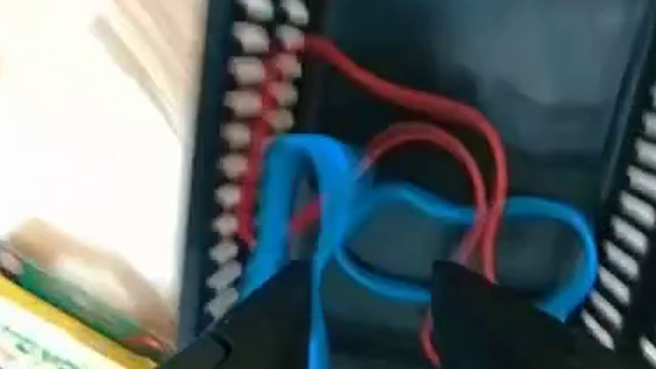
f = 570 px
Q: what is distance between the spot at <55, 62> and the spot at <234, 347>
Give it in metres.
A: 0.135 m
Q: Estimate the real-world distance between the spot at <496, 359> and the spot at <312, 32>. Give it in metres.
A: 0.099 m
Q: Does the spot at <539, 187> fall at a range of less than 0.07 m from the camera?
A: no
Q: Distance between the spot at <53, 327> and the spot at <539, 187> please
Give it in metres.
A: 0.155 m
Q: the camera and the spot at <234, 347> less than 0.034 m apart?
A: no
